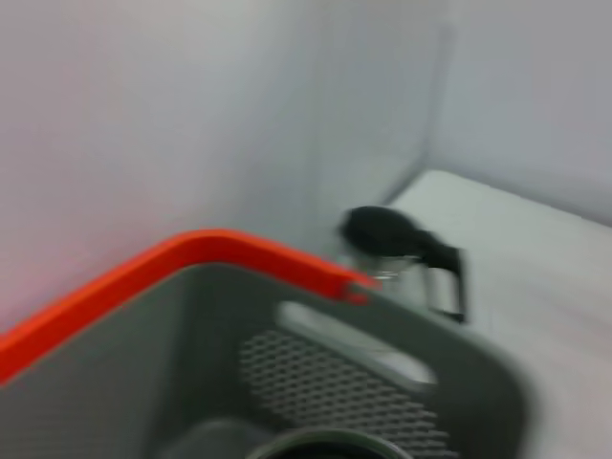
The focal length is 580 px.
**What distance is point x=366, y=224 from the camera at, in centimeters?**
It's 54.7 centimeters away.

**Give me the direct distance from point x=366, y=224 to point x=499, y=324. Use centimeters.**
roughly 20.8 centimeters

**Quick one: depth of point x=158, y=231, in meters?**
Estimated at 0.415 meters.

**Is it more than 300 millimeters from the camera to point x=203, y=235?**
Yes.

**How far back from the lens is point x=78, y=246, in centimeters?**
36.2 centimeters.

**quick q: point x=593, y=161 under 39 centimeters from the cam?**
No.

